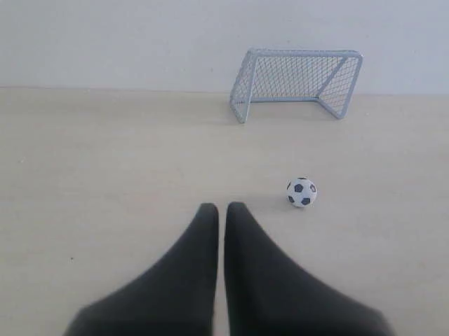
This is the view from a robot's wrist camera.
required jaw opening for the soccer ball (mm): 36
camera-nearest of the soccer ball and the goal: soccer ball
